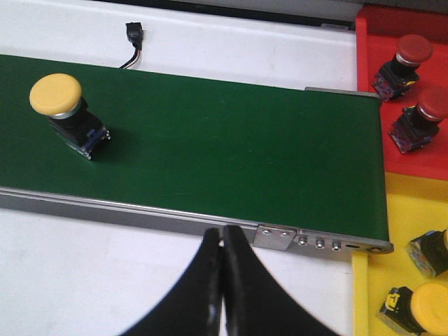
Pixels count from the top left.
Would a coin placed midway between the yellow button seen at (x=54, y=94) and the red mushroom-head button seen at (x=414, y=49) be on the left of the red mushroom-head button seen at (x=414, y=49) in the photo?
yes
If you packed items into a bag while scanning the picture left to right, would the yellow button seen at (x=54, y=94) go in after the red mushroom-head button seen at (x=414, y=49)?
no
